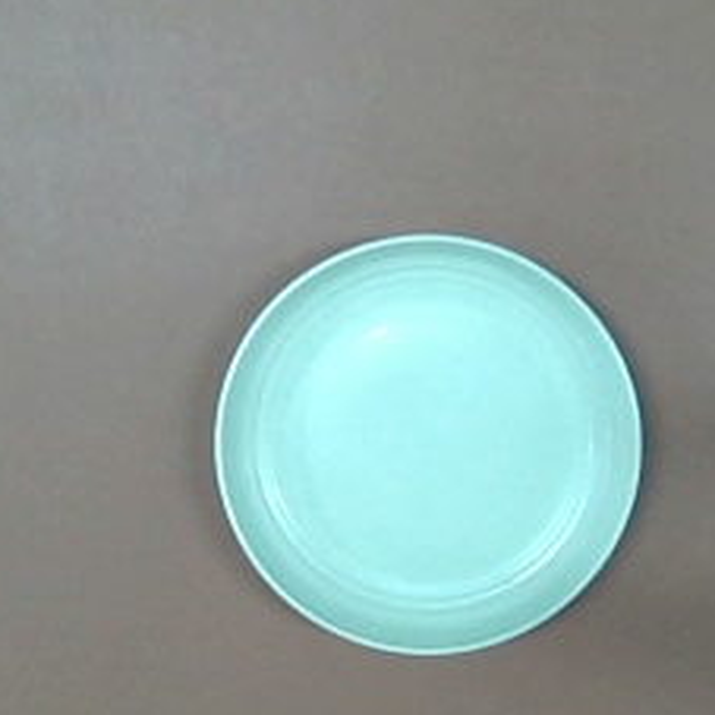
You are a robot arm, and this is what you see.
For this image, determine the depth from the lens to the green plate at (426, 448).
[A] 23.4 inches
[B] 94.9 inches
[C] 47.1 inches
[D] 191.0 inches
A
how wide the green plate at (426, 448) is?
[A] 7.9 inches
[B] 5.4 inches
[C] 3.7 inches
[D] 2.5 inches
A
